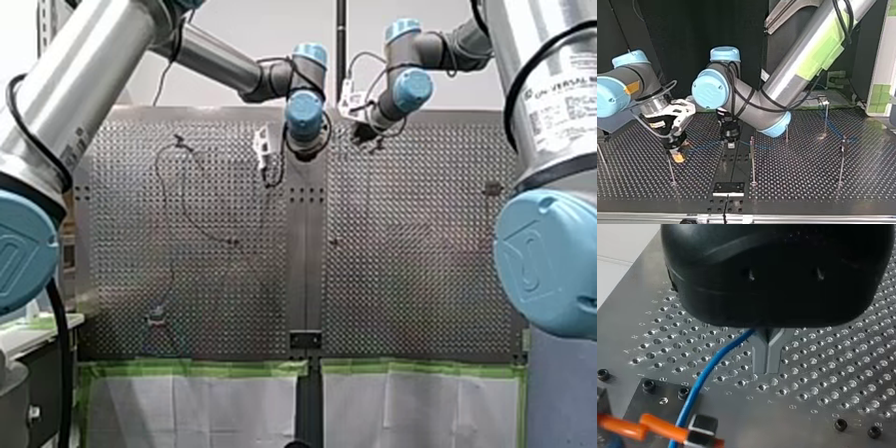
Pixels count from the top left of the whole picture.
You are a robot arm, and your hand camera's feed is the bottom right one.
depth from camera for the point at 641,345
[mm] Leave out the unit. 308
Camera distance of the point at 738,353 (mm)? Leave out the unit. 322
What's the z-distance of the point at 600,270 from the camera (mm)? Leave out the unit. 1545
